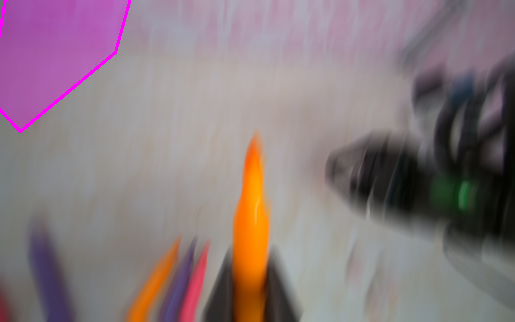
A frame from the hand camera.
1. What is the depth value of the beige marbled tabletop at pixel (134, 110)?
0.296 m.
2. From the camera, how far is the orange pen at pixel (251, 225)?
0.068 m.
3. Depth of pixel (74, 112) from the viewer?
0.269 m.
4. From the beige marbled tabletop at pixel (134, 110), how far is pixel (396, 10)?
0.669 m.
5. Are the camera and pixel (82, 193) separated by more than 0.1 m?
Yes.
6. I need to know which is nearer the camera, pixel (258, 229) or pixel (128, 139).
Pixel (258, 229).
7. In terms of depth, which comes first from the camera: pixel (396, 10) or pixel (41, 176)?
Pixel (41, 176).
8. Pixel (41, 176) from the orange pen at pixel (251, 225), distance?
0.306 m.
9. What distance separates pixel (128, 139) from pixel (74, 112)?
0.093 m.
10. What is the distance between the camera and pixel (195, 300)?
0.194 m.
